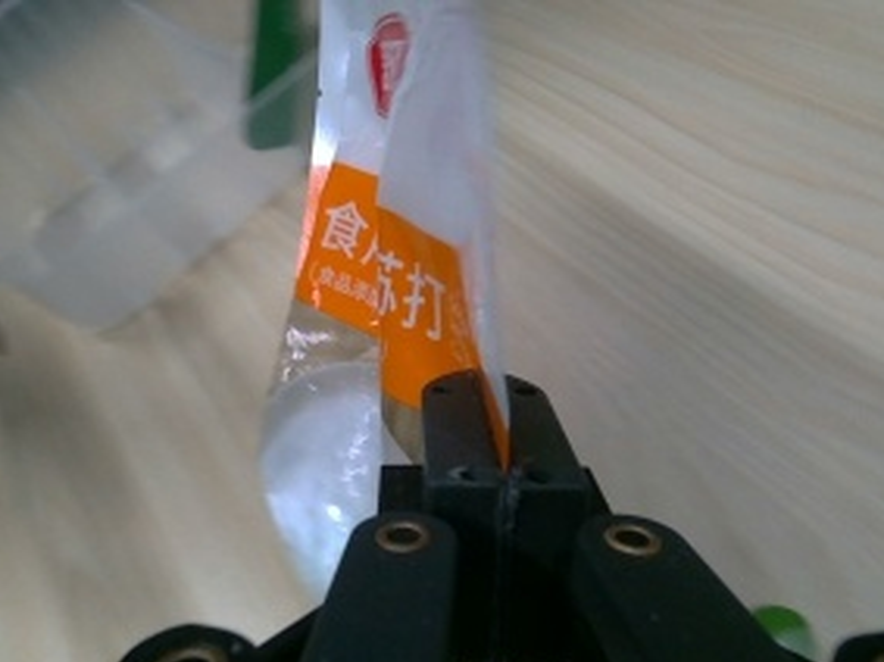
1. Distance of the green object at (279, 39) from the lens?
11.1in
